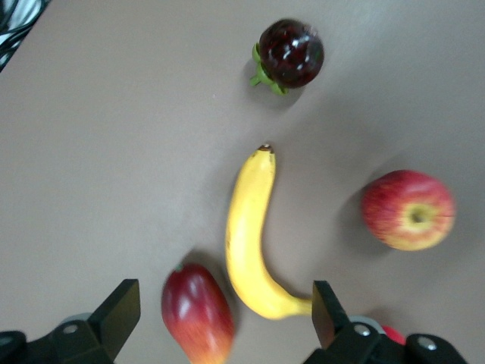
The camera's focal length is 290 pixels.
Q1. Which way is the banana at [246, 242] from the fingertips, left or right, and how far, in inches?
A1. 0.5 in right.

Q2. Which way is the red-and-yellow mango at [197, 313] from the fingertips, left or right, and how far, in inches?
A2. 1.5 in left.

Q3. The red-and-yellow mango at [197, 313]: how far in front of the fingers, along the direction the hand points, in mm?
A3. 120 mm.

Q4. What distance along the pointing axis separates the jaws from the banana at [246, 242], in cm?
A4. 12.7 cm.

